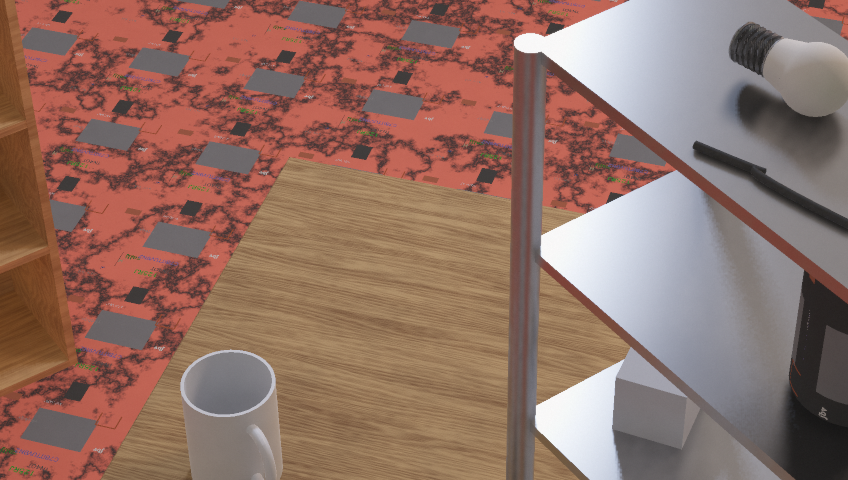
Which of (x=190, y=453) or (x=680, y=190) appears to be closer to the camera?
(x=680, y=190)

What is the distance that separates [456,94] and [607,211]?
6.797 feet

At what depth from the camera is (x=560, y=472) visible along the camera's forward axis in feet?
5.954

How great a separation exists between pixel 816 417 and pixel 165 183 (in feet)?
7.030

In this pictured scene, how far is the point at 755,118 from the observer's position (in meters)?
1.155

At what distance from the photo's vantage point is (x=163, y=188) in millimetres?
3222

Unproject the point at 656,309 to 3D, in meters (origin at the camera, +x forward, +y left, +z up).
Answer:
(1.267, -0.144, -0.043)

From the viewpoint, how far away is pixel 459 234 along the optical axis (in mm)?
2061

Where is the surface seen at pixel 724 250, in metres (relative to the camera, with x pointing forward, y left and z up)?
(1.308, -0.193, -0.007)

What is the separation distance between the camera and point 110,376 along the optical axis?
9.534ft

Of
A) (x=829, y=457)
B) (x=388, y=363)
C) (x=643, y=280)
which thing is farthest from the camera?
(x=388, y=363)

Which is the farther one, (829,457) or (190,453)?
(190,453)

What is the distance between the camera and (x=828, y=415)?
1182mm

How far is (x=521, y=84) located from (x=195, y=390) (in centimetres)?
66.0

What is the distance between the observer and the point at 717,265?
129.8 centimetres

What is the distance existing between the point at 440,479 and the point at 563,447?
1.407 feet

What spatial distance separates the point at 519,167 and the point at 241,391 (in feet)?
2.024

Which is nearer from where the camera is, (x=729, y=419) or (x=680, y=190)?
(x=729, y=419)

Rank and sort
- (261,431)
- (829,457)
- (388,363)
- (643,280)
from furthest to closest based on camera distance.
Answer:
1. (388,363)
2. (261,431)
3. (643,280)
4. (829,457)

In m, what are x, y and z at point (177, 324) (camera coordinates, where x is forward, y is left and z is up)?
(2.986, 0.361, -0.124)

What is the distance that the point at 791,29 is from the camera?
4.003 ft

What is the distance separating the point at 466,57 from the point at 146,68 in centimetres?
54.4

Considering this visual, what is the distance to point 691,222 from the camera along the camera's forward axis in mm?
1330
